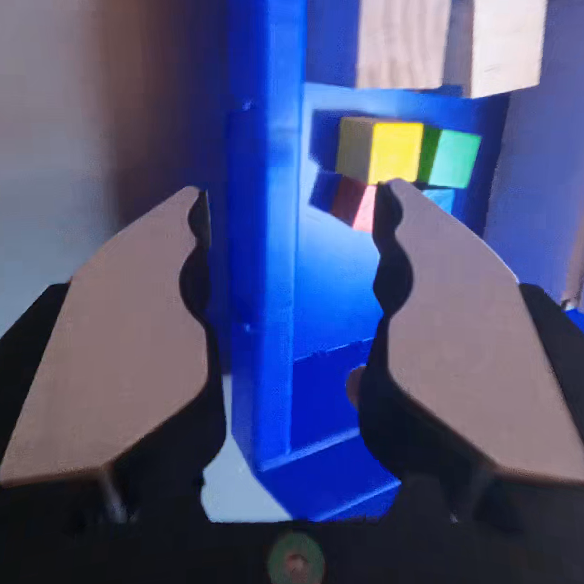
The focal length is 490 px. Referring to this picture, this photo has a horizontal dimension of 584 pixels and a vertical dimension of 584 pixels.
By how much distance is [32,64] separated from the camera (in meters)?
0.147

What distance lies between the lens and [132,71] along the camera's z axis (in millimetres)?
161

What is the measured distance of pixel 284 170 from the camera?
14.7 cm

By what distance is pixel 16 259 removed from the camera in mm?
171

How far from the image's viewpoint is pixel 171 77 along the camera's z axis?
0.549ft

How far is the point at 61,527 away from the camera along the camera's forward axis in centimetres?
6.1

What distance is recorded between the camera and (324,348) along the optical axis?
0.256 metres

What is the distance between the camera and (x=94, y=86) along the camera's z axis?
15.8 centimetres

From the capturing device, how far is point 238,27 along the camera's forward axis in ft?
0.444
